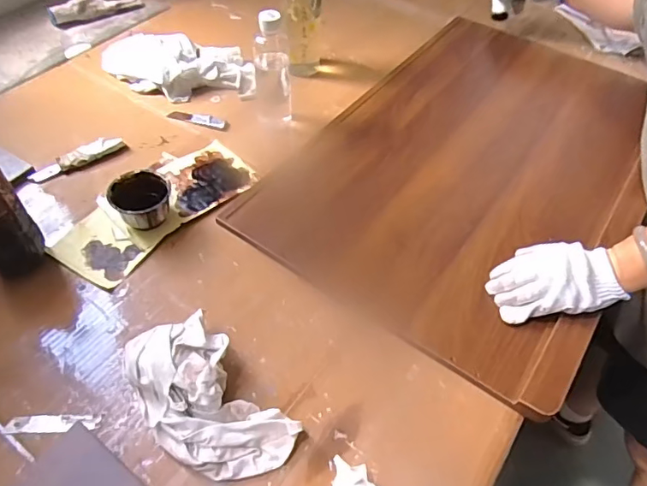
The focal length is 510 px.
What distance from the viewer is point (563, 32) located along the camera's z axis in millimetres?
1181

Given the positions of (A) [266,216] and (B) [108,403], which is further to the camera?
(A) [266,216]

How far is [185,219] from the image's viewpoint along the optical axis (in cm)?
73.5

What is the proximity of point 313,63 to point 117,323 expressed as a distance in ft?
2.128

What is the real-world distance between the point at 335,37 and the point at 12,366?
2.841 ft

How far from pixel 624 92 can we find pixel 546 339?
599 mm

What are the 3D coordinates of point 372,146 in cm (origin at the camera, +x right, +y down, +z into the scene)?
(8.1, -15.9, 84.0)

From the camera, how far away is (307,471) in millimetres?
525

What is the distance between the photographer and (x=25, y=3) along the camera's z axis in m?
1.131

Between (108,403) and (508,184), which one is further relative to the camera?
(508,184)

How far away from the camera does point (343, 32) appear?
1111 mm

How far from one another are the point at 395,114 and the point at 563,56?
0.435m

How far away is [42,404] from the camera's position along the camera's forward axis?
560mm

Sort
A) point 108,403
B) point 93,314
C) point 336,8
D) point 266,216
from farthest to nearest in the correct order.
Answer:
point 336,8
point 266,216
point 93,314
point 108,403

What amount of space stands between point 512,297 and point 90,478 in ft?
1.687

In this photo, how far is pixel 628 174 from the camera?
796mm

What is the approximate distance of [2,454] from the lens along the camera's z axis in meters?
0.521

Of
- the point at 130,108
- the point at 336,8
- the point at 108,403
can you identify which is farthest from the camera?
the point at 336,8

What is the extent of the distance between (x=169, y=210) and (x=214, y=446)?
0.344 metres

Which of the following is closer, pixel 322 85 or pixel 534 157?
pixel 534 157

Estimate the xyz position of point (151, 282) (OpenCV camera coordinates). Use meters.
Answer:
(-0.227, 0.052, 0.668)

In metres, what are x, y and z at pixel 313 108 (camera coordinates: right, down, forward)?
(-0.018, -0.243, 0.916)

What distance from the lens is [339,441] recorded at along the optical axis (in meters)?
0.545
